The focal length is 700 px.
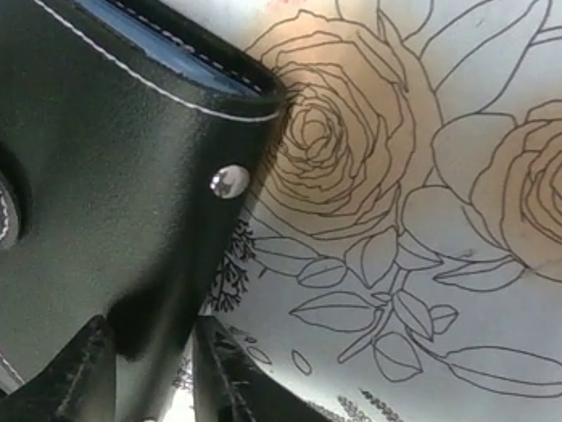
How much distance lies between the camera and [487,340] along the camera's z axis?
116 mm

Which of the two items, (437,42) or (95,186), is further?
(95,186)

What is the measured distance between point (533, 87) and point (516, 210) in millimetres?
18

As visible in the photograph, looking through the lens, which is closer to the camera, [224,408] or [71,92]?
[224,408]

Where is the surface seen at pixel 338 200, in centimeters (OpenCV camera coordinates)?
(0.9, -0.2, 12.3)

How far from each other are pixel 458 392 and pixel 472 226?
0.097ft

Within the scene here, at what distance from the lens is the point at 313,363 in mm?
137

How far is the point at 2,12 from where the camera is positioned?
132 millimetres

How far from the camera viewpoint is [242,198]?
0.421 feet

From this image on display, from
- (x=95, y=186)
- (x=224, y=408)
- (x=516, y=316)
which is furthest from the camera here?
(x=95, y=186)

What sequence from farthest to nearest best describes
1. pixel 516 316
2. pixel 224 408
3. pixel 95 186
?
1. pixel 95 186
2. pixel 516 316
3. pixel 224 408

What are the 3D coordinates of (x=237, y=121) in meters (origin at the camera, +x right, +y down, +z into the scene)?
(-0.008, -0.015, 0.116)

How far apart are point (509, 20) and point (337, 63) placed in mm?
26

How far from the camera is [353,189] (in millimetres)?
121

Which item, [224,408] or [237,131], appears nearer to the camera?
[224,408]

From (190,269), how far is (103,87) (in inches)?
1.48

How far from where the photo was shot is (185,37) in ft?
0.41

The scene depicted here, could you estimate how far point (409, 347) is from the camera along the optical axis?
0.407 feet

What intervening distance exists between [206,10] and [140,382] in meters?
0.08

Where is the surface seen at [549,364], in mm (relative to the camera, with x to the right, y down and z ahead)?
(40, 23, 112)

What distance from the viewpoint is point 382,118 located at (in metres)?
0.11

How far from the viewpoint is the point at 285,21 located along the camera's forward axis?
11.8 centimetres

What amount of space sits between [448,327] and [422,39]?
1.81 inches
